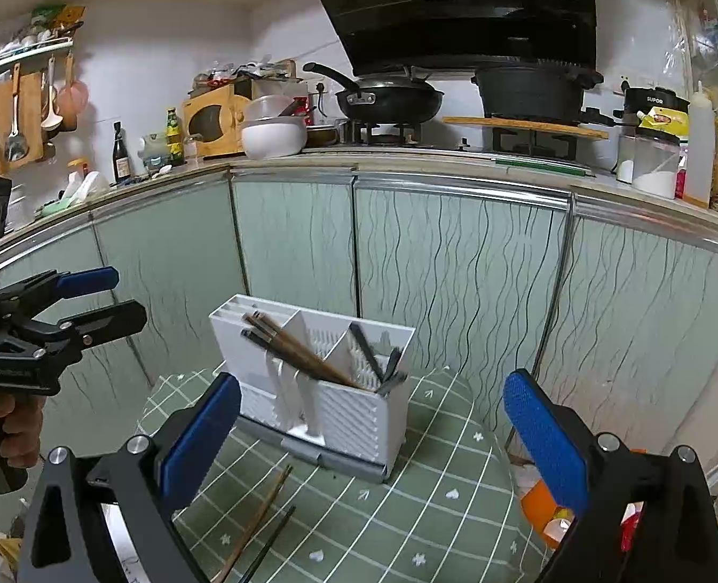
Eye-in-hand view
[request] Tell me how far it is between pixel (340,428) and pixel (373,154). Measure in centimetres. Return JSON.
[reply] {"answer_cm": 58.6}
[request] Please tell me whether pixel (326,396) or pixel (589,68) is farther from the camera. Return JSON.
[reply] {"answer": "pixel (589,68)"}
[request] how far away is pixel (373,154) from the camera in this shot
Measure in centimetres. Return JSON.
[reply] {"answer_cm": 69.7}
[request] Am I right that pixel (511,549) is closer to the camera than pixel (581,90), or not? Return JSON.
[reply] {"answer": true}
[request] Work out how far pixel (249,387) is from the camera's viewpoint. Measure in centimetres. Return JSON.
[reply] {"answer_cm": 36.9}
[request] Compute the depth of pixel (340,428) in camera coordinates. Measure in centimetres. Return JSON.
[reply] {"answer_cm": 33.5}
